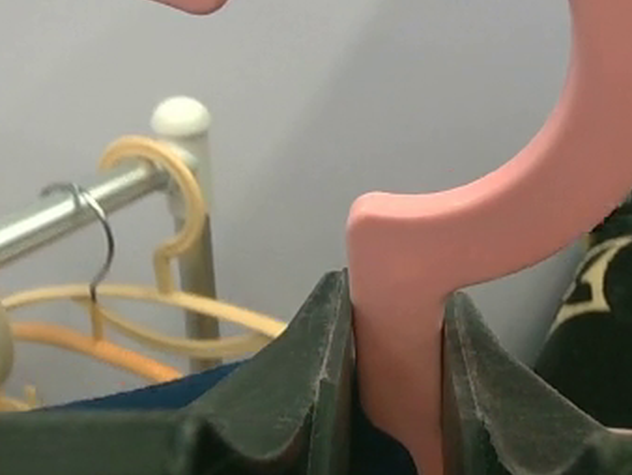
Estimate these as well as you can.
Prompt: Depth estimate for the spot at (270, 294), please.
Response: approx. 67 centimetres

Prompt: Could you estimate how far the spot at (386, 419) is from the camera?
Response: approx. 13 centimetres

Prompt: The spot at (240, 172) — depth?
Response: approx. 61 centimetres

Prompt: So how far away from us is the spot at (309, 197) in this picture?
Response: approx. 65 centimetres

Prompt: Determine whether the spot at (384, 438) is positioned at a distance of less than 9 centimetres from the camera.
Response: no

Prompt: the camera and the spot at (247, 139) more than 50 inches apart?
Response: no

